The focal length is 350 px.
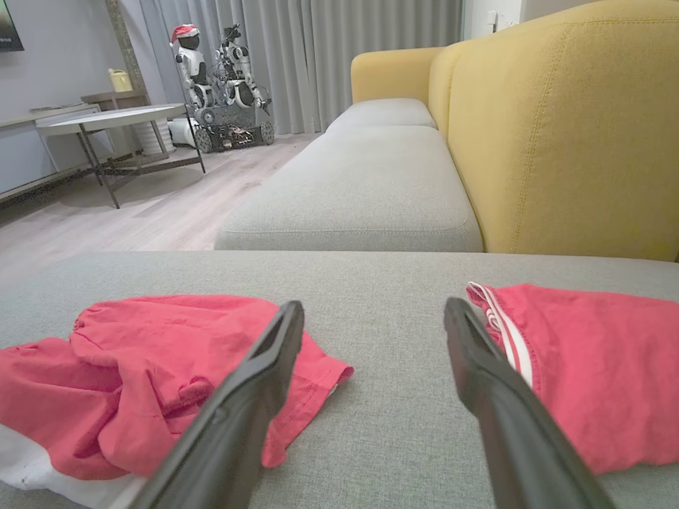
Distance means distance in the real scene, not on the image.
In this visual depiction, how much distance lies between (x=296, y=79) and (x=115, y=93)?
5.246 feet

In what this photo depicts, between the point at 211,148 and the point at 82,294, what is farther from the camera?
the point at 211,148

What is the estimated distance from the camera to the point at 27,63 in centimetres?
245.3

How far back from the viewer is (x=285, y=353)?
0.298ft

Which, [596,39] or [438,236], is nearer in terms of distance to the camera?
[596,39]

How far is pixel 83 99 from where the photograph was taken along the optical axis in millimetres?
2729

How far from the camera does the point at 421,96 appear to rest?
264.8cm

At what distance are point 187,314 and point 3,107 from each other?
292.4cm

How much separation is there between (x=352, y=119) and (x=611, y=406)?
76.10 inches

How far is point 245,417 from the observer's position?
0.072 meters

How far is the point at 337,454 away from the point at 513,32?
34.36 inches

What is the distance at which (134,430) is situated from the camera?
0.212 metres

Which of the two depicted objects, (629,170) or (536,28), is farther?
(536,28)

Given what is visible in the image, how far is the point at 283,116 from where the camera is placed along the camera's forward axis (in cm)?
378.4

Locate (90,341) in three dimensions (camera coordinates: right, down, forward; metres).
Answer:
(-0.197, 0.070, 0.285)

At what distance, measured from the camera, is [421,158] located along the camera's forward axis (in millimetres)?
1009

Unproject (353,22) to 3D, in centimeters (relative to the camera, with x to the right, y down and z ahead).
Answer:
(14.0, -211.4, 332.9)

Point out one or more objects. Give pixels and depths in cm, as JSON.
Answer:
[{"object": "round table", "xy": [107, 117], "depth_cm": 204.5}]
